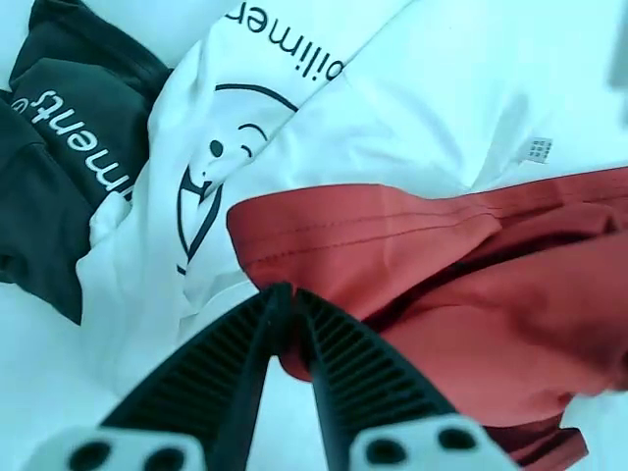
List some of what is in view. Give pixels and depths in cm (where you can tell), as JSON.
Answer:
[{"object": "red shirt", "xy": [441, 294]}, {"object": "white shirt", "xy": [393, 97], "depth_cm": 24.9}, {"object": "black shirt", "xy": [69, 127], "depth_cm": 23.1}]

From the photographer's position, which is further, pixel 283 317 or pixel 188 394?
pixel 283 317

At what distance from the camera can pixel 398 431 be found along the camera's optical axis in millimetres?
76

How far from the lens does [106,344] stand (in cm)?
22.8

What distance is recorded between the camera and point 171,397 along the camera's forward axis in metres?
0.088

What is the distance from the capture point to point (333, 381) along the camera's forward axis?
94 mm

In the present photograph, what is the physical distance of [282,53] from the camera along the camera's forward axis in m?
0.253

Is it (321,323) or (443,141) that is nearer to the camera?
(321,323)

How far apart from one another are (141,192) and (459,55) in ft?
0.605

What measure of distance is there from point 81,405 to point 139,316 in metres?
0.113

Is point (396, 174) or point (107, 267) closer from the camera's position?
point (107, 267)

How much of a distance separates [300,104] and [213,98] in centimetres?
5.0

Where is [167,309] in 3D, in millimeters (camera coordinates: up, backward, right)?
(-37, -223, -74)

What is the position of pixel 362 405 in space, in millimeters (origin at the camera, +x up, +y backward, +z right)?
(-34, -88, 10)

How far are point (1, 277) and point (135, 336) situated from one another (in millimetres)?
81

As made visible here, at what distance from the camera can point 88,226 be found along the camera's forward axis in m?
0.219

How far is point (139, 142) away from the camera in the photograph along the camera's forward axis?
0.242 meters

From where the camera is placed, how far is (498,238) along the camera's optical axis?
226 mm
